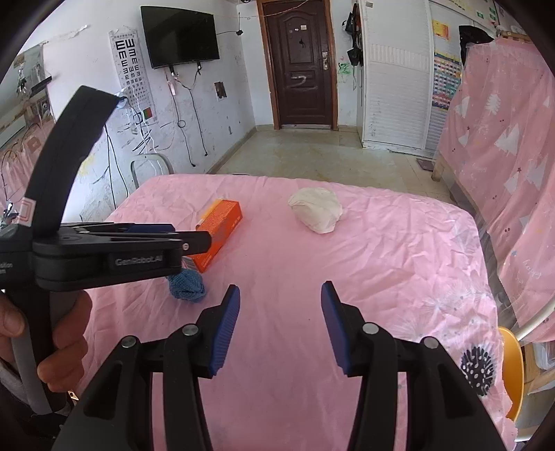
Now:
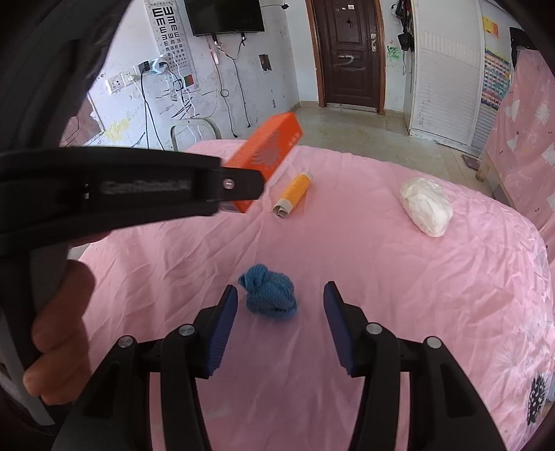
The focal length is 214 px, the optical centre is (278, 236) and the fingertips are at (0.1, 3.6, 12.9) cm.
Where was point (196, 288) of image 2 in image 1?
[143, 289]
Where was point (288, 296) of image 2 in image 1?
[196, 284]
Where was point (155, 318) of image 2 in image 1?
[116, 312]
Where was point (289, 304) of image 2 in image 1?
[197, 289]
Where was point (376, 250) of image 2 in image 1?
[269, 249]
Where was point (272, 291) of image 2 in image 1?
[181, 278]
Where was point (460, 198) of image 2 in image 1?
[361, 198]
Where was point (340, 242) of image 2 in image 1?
[242, 247]
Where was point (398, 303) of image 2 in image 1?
[281, 287]
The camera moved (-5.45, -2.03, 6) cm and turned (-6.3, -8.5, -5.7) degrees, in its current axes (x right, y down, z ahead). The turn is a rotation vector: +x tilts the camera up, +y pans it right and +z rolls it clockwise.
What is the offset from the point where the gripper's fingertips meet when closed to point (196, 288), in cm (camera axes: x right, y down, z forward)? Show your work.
In image 1: (143, 289)
Lens distortion: too large to triangulate
Depth by eye: about 15.3 cm
Right of the camera: about -6.4 cm
Down from the camera: about 4.0 cm
From the fingertips = (right, down, depth) - fingertips = (-6.4, 4.0, 15.3) - (0.1, 3.6, 12.9) = (-6.5, 0.4, 2.4) cm
Would the fingertips close on that exact spot? no
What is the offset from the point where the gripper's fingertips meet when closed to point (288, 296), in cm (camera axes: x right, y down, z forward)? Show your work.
In image 1: (196, 284)
Lens distortion: too large to triangulate
Depth by eye: about 12.0 cm
Right of the camera = (x - centre x) * depth / focal length = (288 - 278) * 12.0 / 214 = 0.6 cm
Down from the camera = (y - centre y) * depth / focal length = (296 - 236) * 12.0 / 214 = 3.4 cm
From the fingertips = (right, down, depth) - fingertips = (0.6, 3.4, 12.0) - (0.1, 3.6, 12.9) = (0.5, -0.2, -0.9) cm
Would the fingertips close on that exact spot? yes
